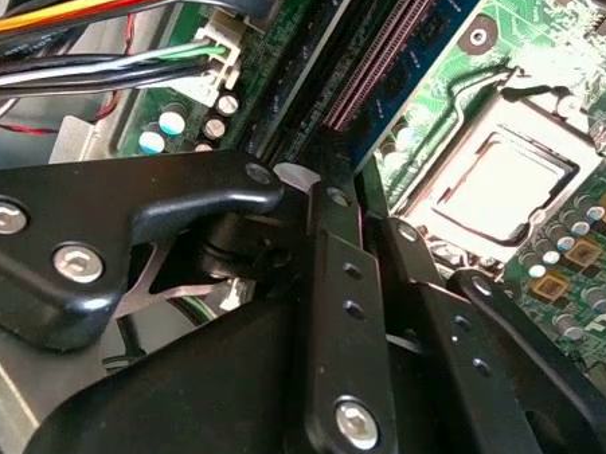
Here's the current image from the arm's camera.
[request] Compared to 90 millimeters, is the processor socket at 519,163 wider?
[reply] no
